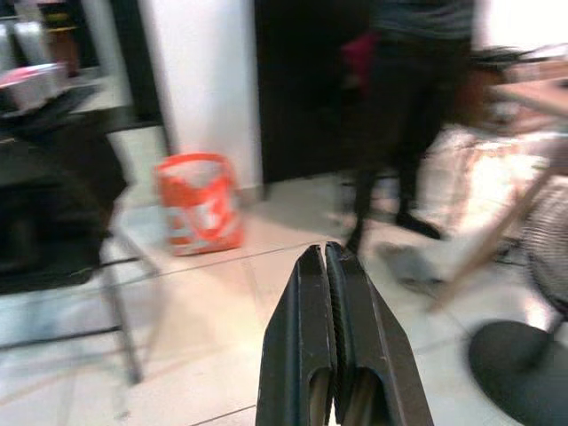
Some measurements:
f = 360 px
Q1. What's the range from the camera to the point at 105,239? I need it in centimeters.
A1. 85.6 cm, roughly.

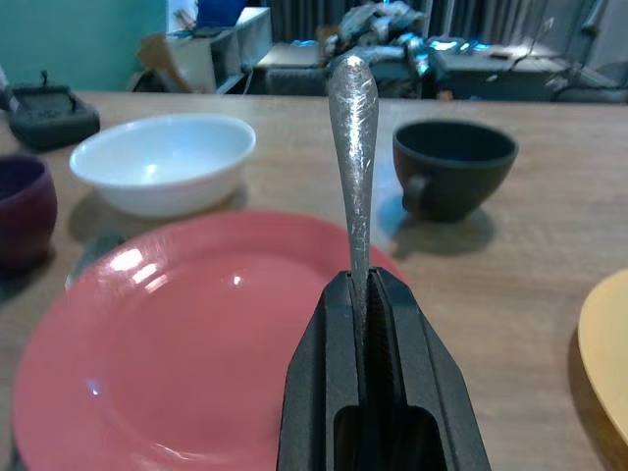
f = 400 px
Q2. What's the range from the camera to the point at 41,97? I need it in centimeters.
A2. 54.1 cm, roughly.

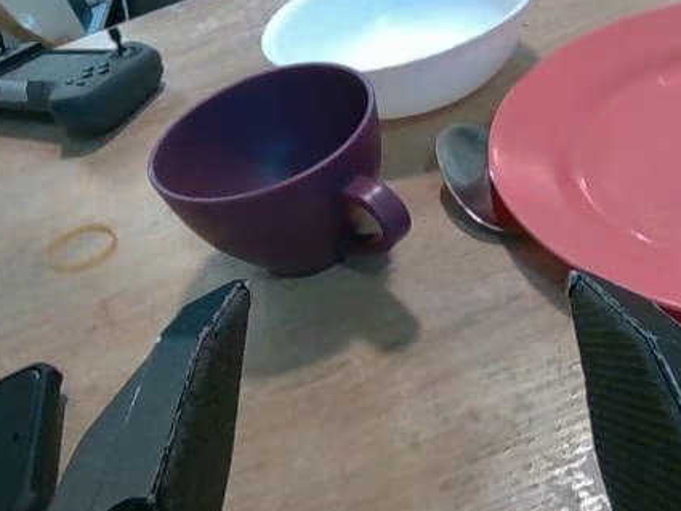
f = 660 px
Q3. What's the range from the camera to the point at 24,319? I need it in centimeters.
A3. 33.2 cm, roughly.

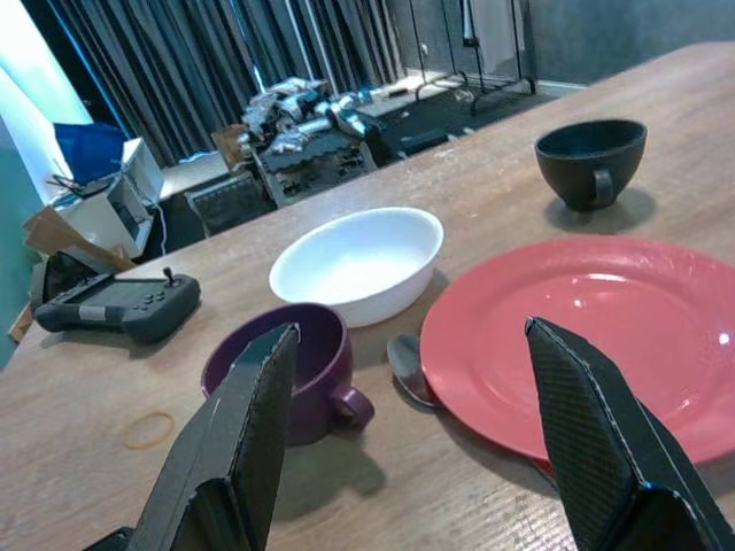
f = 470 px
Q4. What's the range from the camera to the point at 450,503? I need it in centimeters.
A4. 24.9 cm, roughly.

